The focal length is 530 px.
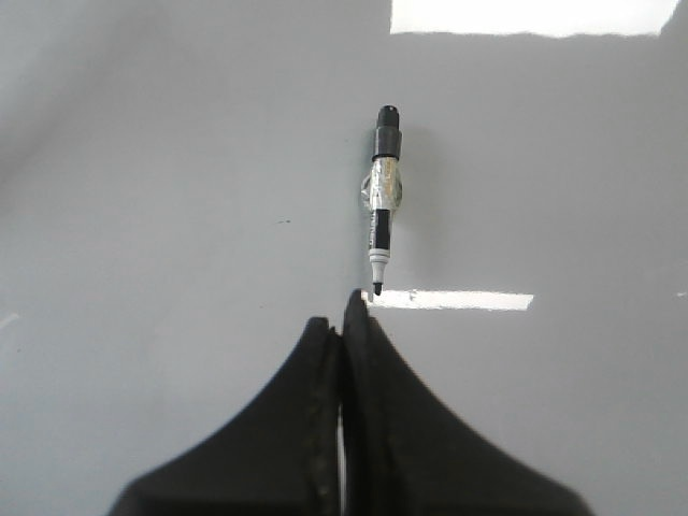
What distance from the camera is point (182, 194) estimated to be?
37.9 centimetres

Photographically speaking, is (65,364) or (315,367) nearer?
(315,367)

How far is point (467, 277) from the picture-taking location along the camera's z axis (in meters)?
0.377

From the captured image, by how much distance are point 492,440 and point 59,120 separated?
37.8cm

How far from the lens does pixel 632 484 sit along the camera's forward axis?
353mm

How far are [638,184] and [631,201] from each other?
0.015m

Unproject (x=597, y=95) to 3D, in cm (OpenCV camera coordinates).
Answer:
(19.5, -10.7, 41.1)

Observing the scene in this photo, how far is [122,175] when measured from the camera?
14.95 inches

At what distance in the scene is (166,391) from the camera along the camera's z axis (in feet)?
1.154

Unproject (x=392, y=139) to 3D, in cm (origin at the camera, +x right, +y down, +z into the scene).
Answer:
(3.4, -6.7, 37.1)

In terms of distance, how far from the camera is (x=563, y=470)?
0.353 meters

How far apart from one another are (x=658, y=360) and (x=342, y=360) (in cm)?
33.9

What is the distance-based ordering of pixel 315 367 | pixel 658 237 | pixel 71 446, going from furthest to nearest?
pixel 658 237, pixel 71 446, pixel 315 367

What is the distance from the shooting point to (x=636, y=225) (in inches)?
15.35

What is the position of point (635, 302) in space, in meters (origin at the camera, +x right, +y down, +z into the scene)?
(0.207, 0.049, 0.378)

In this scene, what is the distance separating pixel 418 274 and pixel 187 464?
1.057ft

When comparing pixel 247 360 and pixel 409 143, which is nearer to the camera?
pixel 247 360

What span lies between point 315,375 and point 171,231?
305mm

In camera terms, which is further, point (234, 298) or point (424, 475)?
point (234, 298)

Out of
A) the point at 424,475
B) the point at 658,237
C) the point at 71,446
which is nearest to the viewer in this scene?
the point at 424,475

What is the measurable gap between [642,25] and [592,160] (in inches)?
4.95

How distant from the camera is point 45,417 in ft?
1.131

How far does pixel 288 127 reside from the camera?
39.4 centimetres
